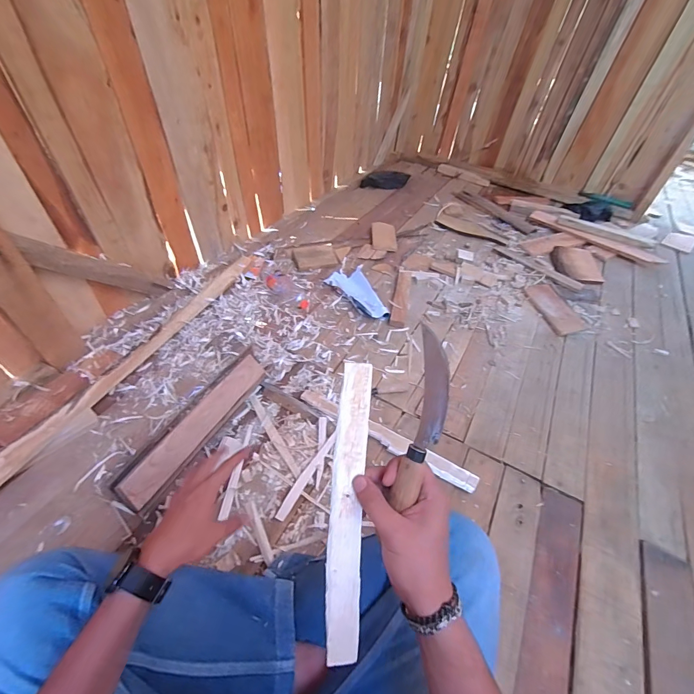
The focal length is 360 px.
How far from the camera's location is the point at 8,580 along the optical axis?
40.7 centimetres

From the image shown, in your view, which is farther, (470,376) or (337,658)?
(470,376)

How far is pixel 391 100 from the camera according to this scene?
6.227ft

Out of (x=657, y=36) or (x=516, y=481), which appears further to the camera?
(x=657, y=36)

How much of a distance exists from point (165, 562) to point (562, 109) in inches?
90.90

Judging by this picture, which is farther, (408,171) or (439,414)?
(408,171)

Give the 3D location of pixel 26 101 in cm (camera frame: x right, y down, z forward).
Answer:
(-59.1, -45.3, 66.2)

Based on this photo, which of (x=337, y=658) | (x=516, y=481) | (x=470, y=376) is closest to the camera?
(x=337, y=658)

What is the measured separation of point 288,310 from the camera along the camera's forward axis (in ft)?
3.691

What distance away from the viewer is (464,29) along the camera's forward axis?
1787 mm

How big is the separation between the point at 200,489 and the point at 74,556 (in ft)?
0.601

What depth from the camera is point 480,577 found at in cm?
46.1

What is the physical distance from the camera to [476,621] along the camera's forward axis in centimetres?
44.0

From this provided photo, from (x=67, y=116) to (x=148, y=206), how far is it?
0.246 meters

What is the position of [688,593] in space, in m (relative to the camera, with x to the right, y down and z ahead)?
(0.650, 0.470, 0.684)

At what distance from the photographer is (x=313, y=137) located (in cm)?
145.2

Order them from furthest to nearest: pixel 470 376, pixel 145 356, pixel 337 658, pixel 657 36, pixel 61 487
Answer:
1. pixel 657 36
2. pixel 470 376
3. pixel 145 356
4. pixel 61 487
5. pixel 337 658

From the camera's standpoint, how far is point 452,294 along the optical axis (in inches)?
50.19

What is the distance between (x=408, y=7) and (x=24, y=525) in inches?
92.05

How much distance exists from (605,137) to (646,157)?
0.206 m

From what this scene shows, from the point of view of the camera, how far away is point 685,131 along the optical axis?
1.565m

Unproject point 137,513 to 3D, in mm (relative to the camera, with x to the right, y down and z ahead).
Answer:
(-388, 310, 667)

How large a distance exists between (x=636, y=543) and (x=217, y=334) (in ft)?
3.593
